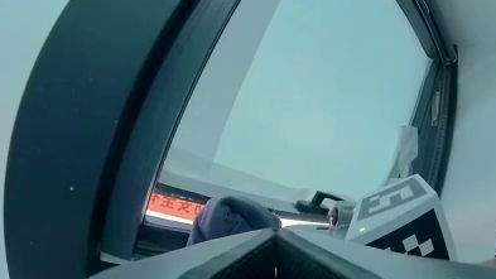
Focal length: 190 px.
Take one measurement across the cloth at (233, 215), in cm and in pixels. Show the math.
Real size ≈ 7.6 cm
Edge pixels: (193, 223), (269, 209)
Apparent size = sqrt((269 - 193)^2 + (223 - 209)^2) = 77 px
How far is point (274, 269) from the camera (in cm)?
9.6
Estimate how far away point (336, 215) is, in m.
0.161
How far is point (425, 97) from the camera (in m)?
0.668
